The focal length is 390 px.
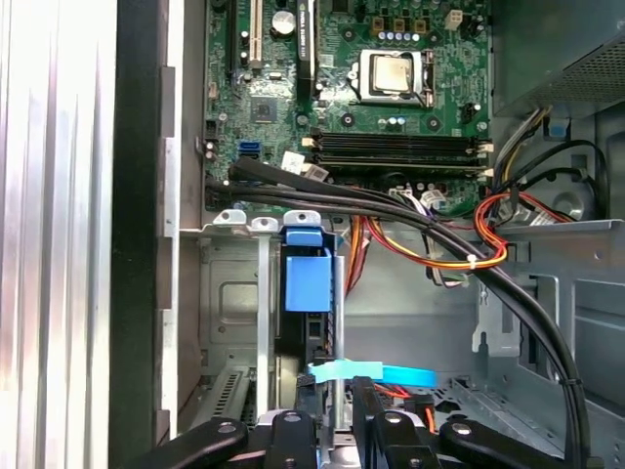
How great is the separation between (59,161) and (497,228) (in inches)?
14.86

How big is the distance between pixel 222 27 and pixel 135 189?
8.80 inches

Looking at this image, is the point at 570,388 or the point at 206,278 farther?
the point at 206,278

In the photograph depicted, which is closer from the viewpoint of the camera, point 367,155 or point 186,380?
point 186,380

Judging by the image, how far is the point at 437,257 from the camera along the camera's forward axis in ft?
0.920

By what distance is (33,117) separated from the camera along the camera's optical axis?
1.084 ft

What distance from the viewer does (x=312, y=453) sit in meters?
0.090

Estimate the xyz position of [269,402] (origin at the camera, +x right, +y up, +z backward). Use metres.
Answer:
(-0.021, -0.078, -0.185)

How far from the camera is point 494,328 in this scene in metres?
0.290

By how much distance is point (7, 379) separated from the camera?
1.066ft

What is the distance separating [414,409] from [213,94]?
274 millimetres

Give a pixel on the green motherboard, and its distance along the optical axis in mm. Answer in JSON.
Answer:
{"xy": [391, 89], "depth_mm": 325}

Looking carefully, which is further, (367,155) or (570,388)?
(367,155)

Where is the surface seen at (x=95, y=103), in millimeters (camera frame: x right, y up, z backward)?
(-191, 119, -335)

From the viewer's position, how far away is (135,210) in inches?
6.40

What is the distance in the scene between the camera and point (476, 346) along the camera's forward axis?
0.945 ft

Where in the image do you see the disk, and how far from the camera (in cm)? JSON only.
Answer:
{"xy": [308, 293], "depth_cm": 18.3}

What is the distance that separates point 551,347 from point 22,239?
15.98 inches

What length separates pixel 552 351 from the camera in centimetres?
22.0
